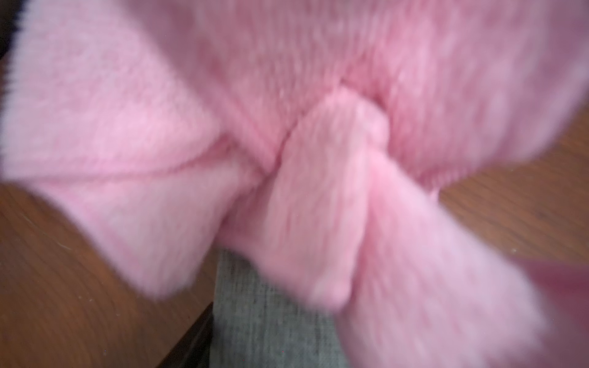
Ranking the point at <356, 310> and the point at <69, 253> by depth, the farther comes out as the point at <69, 253>.
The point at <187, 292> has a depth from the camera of 11.4 centimetres.
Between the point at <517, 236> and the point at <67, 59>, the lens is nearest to the point at <67, 59>.
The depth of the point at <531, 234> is 9.5 centimetres.
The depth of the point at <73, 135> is 4.7 centimetres.
